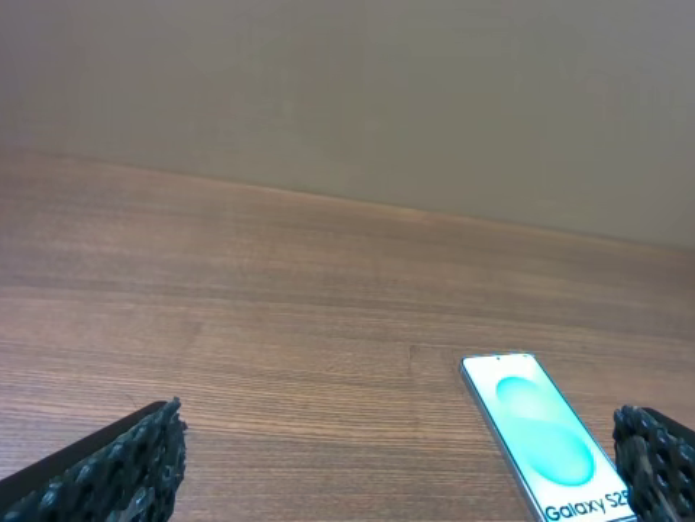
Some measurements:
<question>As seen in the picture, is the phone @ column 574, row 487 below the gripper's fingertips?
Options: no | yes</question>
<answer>yes</answer>
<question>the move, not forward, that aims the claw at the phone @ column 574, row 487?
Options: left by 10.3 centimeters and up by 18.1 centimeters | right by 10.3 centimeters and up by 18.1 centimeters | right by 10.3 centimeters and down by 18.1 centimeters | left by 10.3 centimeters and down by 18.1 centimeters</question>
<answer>right by 10.3 centimeters and down by 18.1 centimeters</answer>
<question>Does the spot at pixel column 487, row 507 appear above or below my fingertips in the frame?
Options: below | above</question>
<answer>below</answer>
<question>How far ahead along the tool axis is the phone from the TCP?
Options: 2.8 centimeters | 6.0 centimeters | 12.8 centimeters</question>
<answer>12.8 centimeters</answer>
